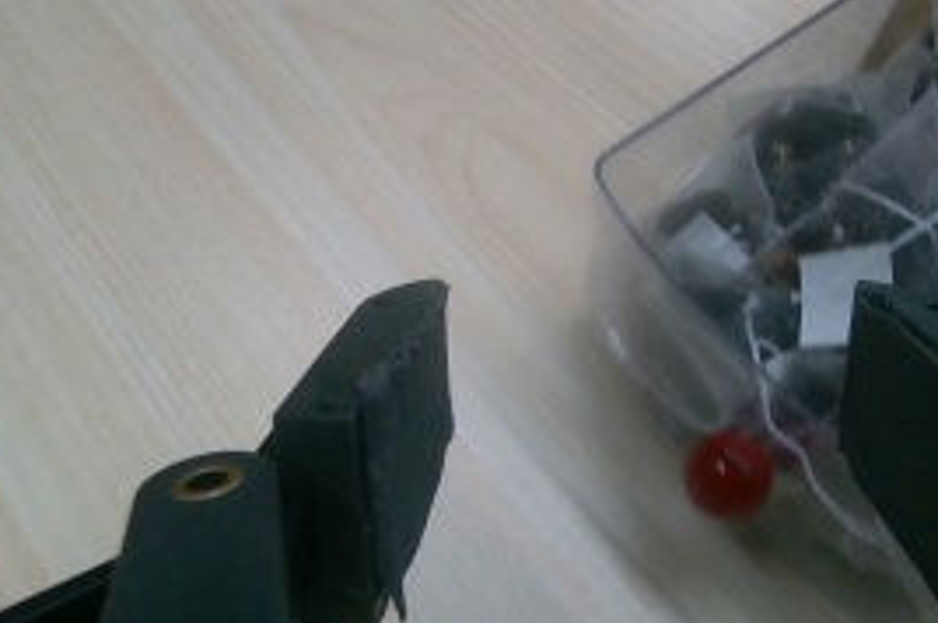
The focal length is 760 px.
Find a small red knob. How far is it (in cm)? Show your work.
Location: (729, 477)
Edge pixels: (731, 428), (731, 519)
Apparent size = 519 − 428 = 91 px
Physical size ≈ 1.7 cm
Distance = focal length × physical size ÷ apparent size = 760 × 1.7 ÷ 91 = 14.2 cm
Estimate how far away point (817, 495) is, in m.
0.14
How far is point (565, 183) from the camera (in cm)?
23.6
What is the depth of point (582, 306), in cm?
20.7
